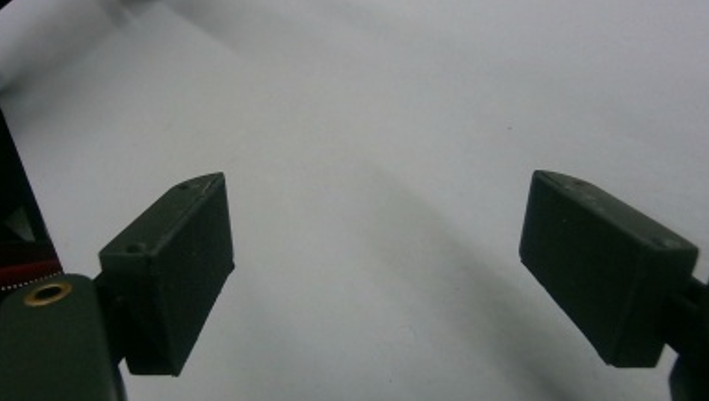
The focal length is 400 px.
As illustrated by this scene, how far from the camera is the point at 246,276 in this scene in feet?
0.554

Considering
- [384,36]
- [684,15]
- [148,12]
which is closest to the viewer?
[684,15]

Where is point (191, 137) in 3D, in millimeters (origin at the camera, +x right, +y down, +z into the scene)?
(-93, -36, 226)

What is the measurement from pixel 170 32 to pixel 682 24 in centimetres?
30.0

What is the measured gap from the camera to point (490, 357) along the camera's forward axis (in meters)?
0.124

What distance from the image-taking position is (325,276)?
15.7 cm

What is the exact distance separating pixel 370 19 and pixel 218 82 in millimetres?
97

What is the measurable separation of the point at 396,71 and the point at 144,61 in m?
0.195

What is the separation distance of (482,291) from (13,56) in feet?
1.494

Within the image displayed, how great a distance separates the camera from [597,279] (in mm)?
78

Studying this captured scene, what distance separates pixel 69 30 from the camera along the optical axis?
35.1cm

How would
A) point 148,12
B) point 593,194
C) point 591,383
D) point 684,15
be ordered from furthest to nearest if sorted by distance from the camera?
point 148,12, point 684,15, point 591,383, point 593,194

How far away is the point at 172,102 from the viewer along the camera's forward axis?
0.248m

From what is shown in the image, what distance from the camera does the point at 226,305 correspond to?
165mm

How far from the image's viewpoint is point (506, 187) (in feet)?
0.493

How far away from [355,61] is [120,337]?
175 millimetres

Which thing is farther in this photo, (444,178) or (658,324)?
(444,178)

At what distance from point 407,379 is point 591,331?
0.066 metres

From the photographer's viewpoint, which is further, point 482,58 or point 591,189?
point 482,58

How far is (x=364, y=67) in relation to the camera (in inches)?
8.11

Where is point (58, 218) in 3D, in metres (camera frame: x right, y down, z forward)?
(-0.175, 0.011, 0.231)

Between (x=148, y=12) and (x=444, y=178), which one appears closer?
(x=444, y=178)

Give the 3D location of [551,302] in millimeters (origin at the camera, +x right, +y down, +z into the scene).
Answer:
(62, 32, 127)
